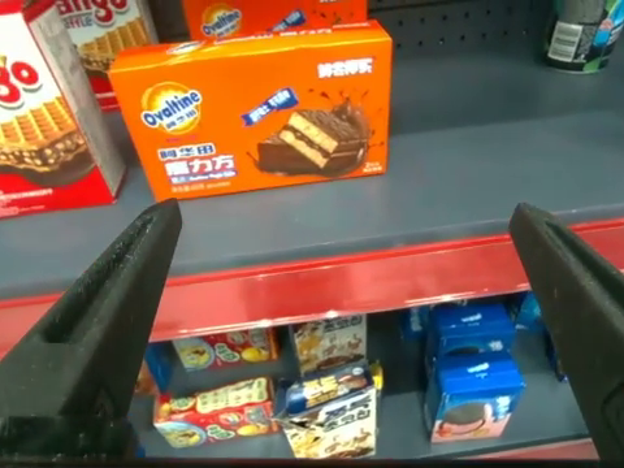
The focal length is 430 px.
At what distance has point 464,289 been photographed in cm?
27.7

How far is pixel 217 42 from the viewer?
0.265 metres

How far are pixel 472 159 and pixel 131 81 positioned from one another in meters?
0.247

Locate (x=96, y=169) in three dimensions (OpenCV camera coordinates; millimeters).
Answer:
(-151, -46, 301)

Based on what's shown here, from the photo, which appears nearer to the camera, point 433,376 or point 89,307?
point 89,307

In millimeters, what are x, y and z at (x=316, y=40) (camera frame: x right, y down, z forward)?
(3, -117, 259)

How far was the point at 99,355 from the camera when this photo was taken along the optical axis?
7.5 cm

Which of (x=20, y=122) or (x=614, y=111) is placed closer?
(x=20, y=122)

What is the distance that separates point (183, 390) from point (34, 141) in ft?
1.420

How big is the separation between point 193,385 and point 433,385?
334 millimetres

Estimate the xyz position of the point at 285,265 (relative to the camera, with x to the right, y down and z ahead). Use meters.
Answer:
(-0.016, 0.020, 0.265)

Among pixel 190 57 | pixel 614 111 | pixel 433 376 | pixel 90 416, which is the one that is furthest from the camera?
pixel 433 376

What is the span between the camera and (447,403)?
0.496 m

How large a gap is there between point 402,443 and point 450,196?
0.404m

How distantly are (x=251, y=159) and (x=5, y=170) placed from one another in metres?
0.170

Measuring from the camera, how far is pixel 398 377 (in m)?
0.626

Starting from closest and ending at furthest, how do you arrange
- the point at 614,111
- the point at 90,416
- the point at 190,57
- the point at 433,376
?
the point at 90,416 < the point at 190,57 < the point at 614,111 < the point at 433,376

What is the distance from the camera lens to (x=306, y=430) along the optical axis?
47.8cm

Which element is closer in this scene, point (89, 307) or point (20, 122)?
point (89, 307)

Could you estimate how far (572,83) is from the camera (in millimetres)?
419

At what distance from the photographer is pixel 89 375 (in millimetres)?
72

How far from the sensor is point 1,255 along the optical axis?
0.935ft

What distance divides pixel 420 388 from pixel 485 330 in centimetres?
14.2
